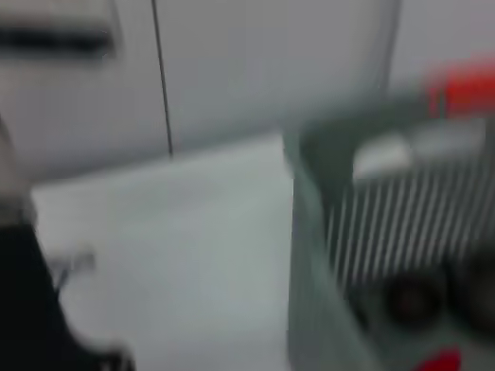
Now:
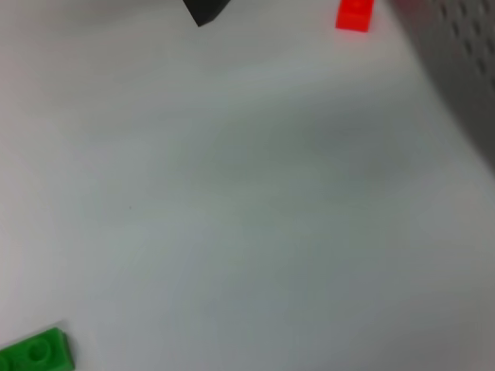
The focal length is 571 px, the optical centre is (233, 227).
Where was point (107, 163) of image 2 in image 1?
out of view
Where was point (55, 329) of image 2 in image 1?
out of view
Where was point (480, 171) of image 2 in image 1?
out of view
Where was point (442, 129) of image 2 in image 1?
out of view
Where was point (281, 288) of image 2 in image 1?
out of view
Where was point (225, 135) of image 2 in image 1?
out of view
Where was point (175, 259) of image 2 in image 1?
out of view
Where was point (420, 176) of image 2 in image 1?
out of view
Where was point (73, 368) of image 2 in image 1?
out of view
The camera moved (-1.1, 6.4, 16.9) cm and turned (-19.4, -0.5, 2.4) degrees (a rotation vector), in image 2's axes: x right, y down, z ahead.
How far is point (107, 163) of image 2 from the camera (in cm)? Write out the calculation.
Same point in image 1: out of view, so can't triangulate
Estimated depth ≈ 24.8 cm
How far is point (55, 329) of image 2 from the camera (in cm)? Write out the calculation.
Same point in image 1: out of view, so can't triangulate
Estimated depth ≈ 20.8 cm
